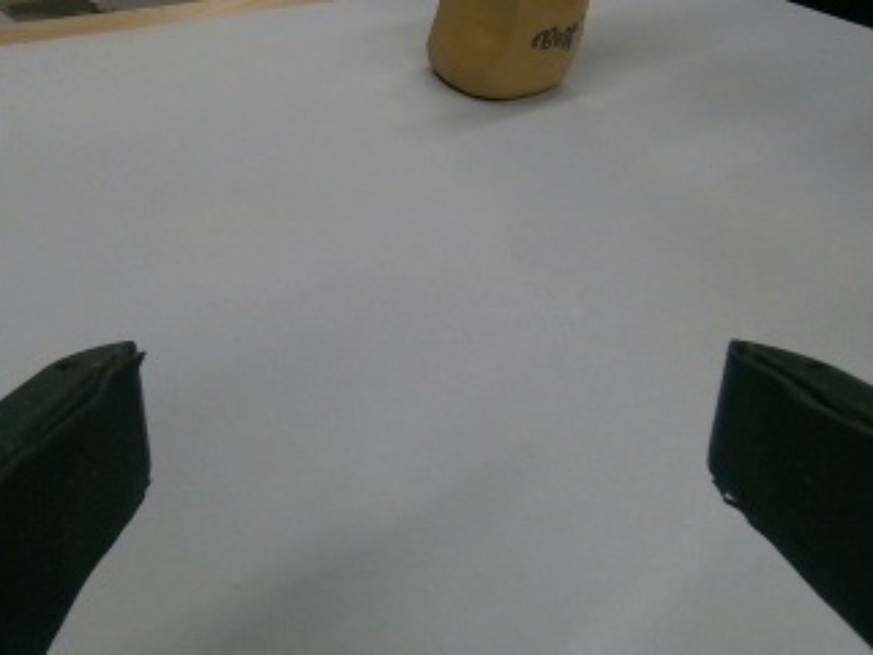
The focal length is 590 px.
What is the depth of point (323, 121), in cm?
29.2
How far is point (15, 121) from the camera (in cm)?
26.9
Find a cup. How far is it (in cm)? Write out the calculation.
Position in the image: (506, 47)
Edge pixels: (429, 50), (574, 50)
Size in pixels = 574 - 429 = 145 px
True size ~ 7.8 cm
Depth = focal length * true size / size in pixels = 590 * 7.8 / 145 = 31.7 cm
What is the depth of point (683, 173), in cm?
28.4
